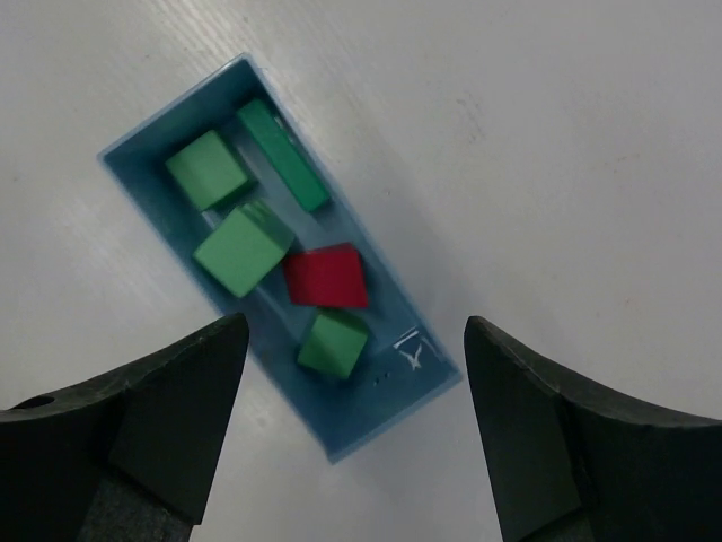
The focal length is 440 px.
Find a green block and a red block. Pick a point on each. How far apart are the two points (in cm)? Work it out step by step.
Green block: at (284, 157), depth ≈ 21.8 cm
Red block: at (324, 277), depth ≈ 23.4 cm
Gap in the image plane ≈ 6.2 cm
Depth gap = 23.4 − 21.8 = 1.6 cm
Distance = √(gap in the image plane² + depth gap²) = √(6.2² + 1.6²) = 6.4 cm
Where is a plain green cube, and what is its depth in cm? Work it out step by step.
Location: (209, 174)
Edge pixels: (188, 145), (225, 197)
Size in pixels = √((225 − 188)² + (197 − 145)²) = 64 px
Actual size ≈ 3.0 cm
Depth = focal length × actual size ÷ size in pixels = 440 × 3.0 ÷ 64 = 20.6 cm
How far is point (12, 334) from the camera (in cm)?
25.5
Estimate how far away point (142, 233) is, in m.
0.252
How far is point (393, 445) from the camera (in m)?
0.288
